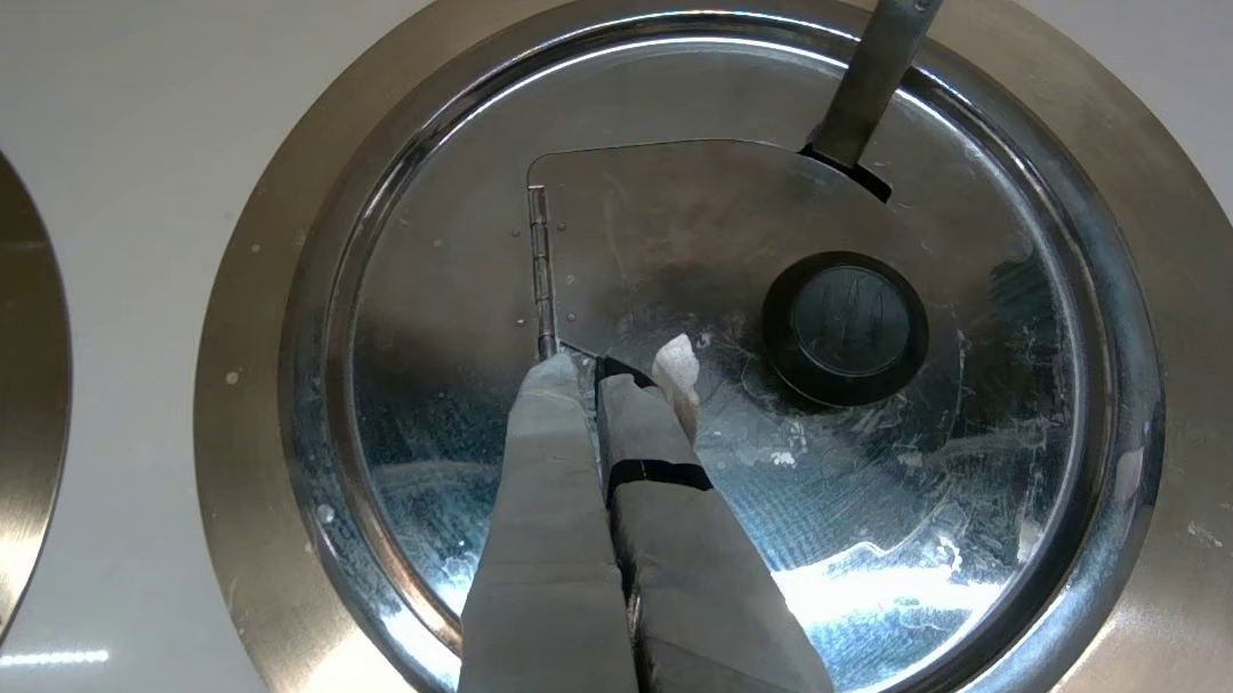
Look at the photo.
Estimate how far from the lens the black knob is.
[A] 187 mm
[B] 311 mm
A
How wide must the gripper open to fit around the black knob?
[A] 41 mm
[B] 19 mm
A
